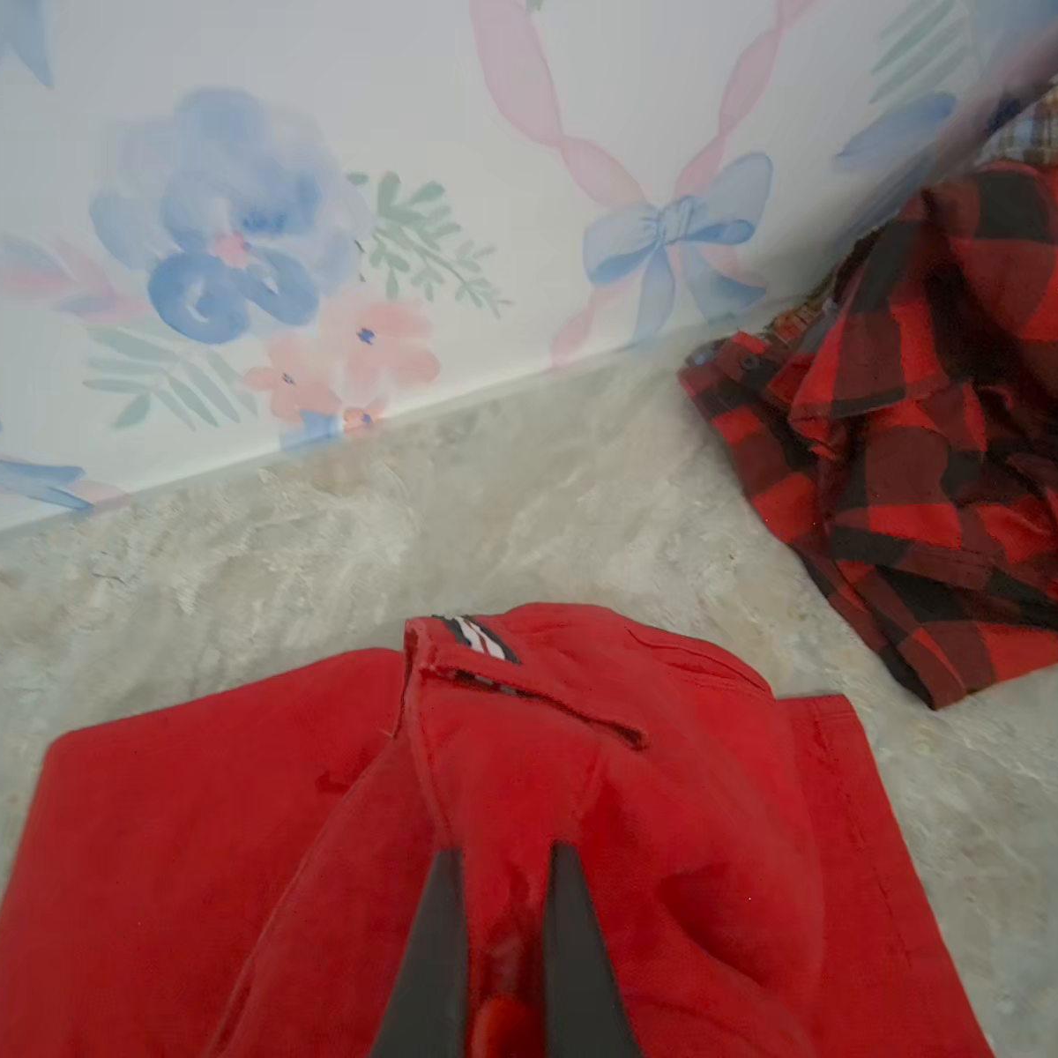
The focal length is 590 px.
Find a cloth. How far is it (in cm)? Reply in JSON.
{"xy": [238, 828], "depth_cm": 28.4}
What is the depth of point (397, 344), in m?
0.447
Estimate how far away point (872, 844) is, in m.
0.271
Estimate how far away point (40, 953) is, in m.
0.267
